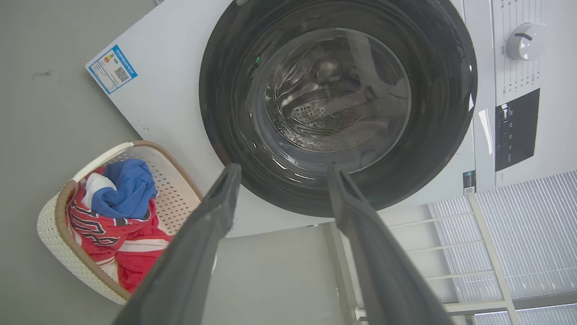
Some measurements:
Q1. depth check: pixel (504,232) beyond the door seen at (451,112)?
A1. Yep.

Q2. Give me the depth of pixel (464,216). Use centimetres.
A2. ~150.9 centimetres.

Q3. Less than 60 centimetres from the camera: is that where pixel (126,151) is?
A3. Yep.

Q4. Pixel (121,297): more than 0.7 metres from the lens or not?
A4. Nope.

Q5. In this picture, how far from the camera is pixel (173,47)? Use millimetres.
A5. ~419 millimetres.

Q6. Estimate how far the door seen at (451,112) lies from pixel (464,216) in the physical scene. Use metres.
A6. ~1.584 metres.

